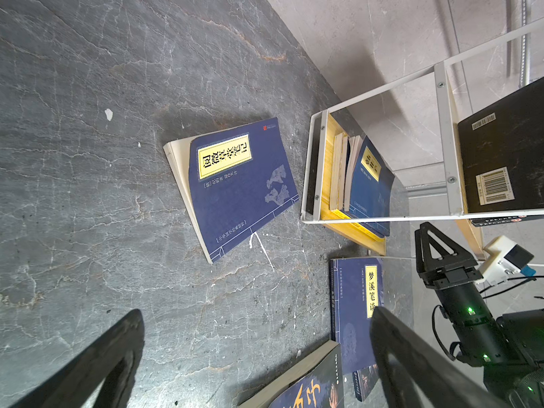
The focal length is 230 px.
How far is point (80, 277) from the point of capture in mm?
175

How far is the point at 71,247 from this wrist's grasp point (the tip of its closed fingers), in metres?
0.17

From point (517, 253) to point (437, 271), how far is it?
11.6 centimetres

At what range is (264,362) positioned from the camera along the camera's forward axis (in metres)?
0.30

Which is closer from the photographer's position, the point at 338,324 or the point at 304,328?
the point at 304,328

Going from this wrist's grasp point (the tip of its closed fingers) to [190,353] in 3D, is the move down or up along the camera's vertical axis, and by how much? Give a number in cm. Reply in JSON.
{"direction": "down", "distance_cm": 9.5}

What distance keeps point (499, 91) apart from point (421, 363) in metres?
0.70

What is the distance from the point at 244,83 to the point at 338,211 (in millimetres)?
243

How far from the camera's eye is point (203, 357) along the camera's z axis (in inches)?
9.64

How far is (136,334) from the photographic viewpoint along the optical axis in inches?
3.47

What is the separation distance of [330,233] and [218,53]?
0.35 m

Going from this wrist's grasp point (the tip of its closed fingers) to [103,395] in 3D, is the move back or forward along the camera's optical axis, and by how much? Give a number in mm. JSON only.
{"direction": "back", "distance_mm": 18}

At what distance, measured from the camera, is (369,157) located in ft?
1.41

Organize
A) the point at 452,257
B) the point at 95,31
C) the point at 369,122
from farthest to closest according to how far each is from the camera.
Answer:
the point at 369,122, the point at 452,257, the point at 95,31

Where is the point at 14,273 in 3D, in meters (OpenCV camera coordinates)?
(-0.178, 0.045, 0.149)

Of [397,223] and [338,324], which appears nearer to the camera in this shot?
[338,324]

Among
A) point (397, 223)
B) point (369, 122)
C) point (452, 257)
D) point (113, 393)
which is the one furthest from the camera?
point (397, 223)

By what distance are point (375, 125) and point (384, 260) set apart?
1.171 ft

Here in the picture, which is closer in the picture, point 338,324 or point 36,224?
point 36,224

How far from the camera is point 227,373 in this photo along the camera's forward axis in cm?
26.5

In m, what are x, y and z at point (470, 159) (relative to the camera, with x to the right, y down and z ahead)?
(0.262, -0.056, 0.318)

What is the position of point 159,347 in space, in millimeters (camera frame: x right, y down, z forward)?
(-106, 126, 214)

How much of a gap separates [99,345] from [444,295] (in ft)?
1.61

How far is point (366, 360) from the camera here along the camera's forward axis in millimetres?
448

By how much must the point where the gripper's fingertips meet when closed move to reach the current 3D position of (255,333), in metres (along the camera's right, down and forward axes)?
(-0.016, 0.107, 0.203)

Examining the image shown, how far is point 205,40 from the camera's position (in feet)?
0.93

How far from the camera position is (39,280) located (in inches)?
6.20
